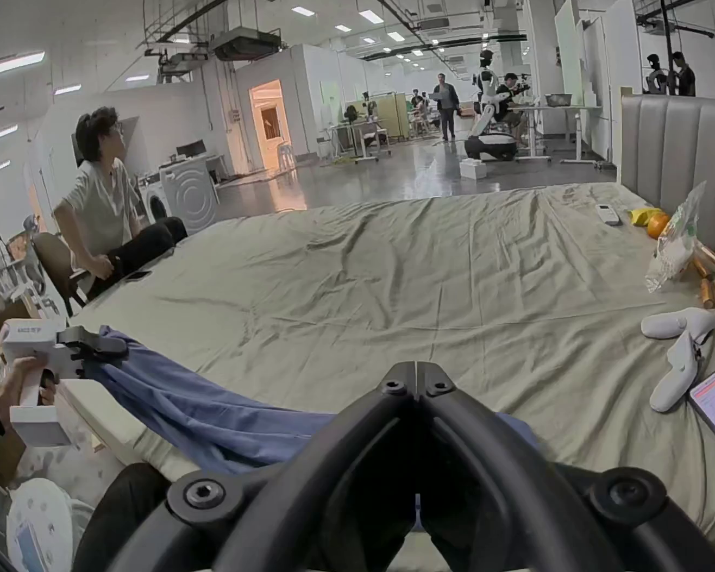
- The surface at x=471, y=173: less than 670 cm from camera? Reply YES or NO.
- YES
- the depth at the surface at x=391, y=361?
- 47 cm
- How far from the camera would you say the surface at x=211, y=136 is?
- 702 cm
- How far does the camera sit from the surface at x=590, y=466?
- 24 cm
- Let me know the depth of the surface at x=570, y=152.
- 334 cm
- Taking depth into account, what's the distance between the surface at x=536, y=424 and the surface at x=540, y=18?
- 656 cm
